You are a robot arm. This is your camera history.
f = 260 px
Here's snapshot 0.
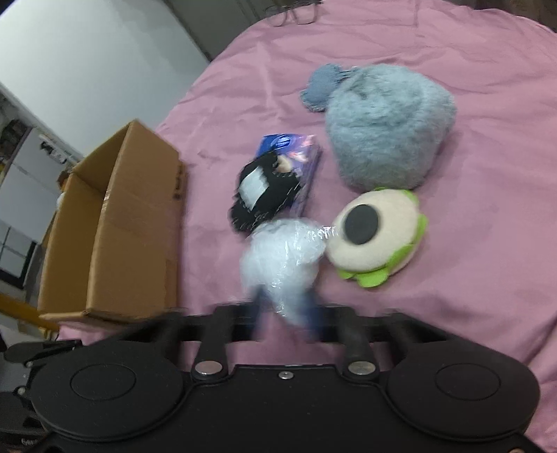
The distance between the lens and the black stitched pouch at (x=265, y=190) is 18.0 centimetres.
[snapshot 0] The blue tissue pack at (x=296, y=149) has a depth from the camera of 20.7 centimetres.
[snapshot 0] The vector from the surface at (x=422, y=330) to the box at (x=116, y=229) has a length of 21.0 centimetres.
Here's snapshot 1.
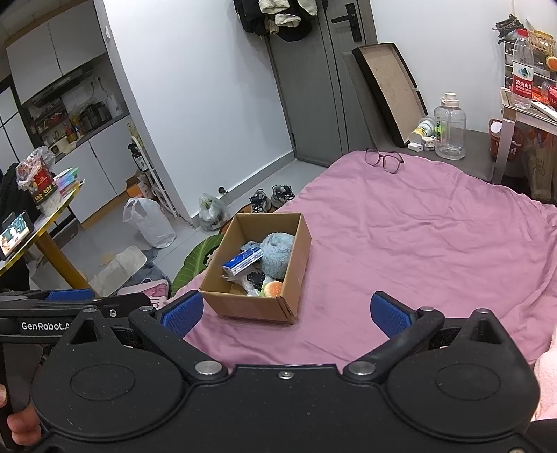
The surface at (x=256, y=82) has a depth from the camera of 149.8 centimetres.
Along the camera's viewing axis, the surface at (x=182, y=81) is 119.0 centimetres out.
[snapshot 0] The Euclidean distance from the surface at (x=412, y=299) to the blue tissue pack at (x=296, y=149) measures 14.3 centimetres.
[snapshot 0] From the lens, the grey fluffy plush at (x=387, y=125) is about 12.8 centimetres away.
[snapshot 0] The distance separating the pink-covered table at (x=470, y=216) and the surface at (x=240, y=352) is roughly 18.6 centimetres.
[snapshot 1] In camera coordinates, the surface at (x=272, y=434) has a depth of 3.6 centimetres.
